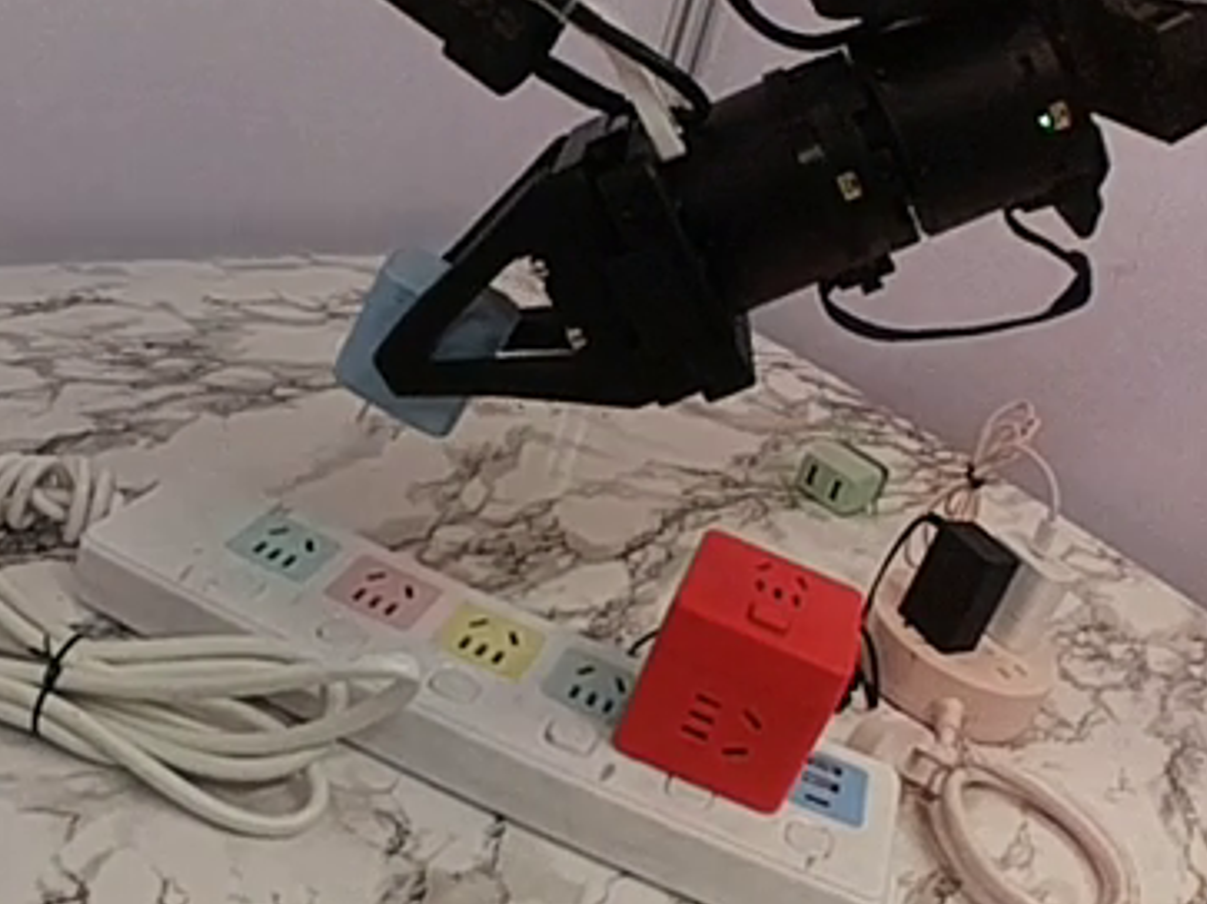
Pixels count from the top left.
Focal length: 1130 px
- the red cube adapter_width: 5.8 centimeters
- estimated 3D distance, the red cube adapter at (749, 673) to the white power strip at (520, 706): 7.9 centimeters
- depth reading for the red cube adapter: 32.3 centimeters
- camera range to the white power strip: 36.2 centimeters
